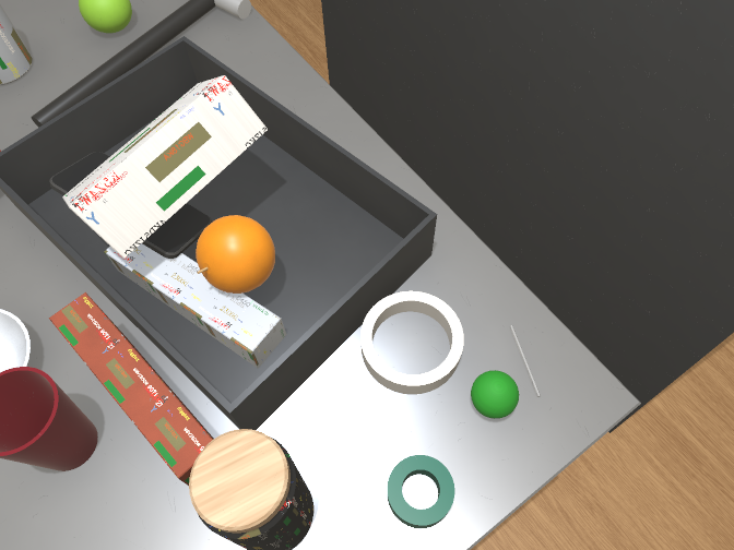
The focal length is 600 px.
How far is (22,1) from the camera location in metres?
0.861

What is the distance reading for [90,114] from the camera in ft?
2.194

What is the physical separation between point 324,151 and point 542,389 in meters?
0.326

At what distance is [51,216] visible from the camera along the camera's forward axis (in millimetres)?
670

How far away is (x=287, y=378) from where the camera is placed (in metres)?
0.532

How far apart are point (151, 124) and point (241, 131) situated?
0.102 meters

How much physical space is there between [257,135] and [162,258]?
15.2 cm

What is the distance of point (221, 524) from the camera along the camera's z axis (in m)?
0.372

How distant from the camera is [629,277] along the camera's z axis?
1019mm

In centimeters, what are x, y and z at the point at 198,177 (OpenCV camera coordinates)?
(-15.3, -8.9, 55.2)

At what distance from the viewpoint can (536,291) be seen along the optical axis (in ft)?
4.295

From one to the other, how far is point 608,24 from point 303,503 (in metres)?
0.704

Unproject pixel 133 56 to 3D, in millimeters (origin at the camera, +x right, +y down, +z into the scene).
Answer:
(-295, -277, 771)

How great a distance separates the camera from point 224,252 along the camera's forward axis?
529mm

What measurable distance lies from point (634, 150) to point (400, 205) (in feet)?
1.479

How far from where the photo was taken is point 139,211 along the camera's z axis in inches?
21.00

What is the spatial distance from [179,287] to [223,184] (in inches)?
6.25

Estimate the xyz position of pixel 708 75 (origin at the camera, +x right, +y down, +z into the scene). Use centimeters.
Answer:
(40.4, -23.6, 70.3)
